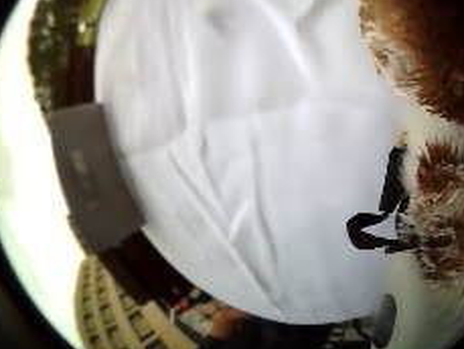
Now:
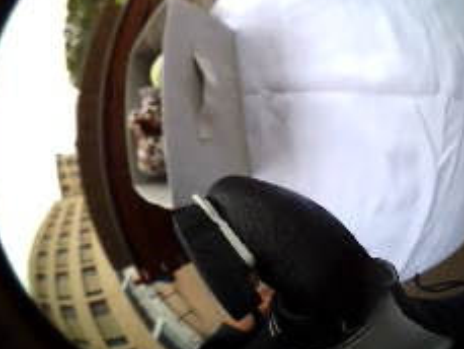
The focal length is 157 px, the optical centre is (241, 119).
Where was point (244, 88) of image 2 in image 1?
[111, 154]
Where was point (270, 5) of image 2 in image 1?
[104, 71]
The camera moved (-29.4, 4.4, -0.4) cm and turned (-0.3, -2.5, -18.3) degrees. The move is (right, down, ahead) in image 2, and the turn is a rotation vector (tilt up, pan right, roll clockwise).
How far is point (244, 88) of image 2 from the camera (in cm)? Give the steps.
Match in image 1: (111, 154)
Lens distortion: too large to triangulate
Depth ≈ 29.8 cm
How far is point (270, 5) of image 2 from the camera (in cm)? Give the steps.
Match in image 1: (104, 71)
Lens distortion: too large to triangulate
Depth ≈ 27.2 cm
